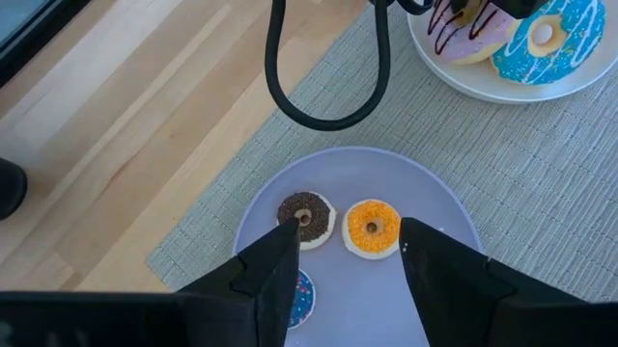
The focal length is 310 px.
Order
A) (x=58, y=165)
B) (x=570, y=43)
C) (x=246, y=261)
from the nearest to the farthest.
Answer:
(x=246, y=261)
(x=570, y=43)
(x=58, y=165)

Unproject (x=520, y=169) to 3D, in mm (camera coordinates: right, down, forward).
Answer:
(183, -7, 272)

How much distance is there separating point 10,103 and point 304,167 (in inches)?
13.71

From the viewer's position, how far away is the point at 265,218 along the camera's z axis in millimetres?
270

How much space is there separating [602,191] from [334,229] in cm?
22.7

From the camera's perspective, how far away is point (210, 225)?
0.288 metres

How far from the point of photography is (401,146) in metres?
0.288

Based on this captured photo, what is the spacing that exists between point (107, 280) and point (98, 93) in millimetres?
201

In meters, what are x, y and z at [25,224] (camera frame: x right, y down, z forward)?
(-0.283, 0.047, 0.306)

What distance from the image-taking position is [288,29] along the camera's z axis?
0.339 metres

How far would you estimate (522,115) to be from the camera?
0.934 ft

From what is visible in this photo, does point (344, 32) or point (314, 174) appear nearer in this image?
point (314, 174)

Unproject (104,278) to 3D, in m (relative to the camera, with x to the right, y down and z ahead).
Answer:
(-0.190, 0.093, 0.284)

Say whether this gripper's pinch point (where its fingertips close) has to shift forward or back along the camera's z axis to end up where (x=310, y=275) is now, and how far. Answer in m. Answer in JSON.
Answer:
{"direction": "forward", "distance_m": 0.154}

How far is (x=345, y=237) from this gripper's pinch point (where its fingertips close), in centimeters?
15.7

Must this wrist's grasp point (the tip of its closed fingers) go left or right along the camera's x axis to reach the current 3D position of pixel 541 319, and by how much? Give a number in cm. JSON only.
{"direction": "right", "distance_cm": 2.7}

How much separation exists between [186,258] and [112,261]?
0.237 feet

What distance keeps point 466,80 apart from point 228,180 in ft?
0.797

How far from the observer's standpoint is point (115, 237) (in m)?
0.294

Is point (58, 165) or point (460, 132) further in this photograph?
point (58, 165)

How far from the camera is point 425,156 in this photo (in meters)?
0.283

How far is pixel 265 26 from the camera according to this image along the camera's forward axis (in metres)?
0.343

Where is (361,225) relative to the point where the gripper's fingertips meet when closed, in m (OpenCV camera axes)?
(0.031, 0.021, 0.150)

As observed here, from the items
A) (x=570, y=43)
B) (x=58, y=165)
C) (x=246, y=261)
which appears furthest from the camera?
(x=58, y=165)

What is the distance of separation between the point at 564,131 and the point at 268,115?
0.890 ft

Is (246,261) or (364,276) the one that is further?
(364,276)

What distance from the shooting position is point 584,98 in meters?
0.282
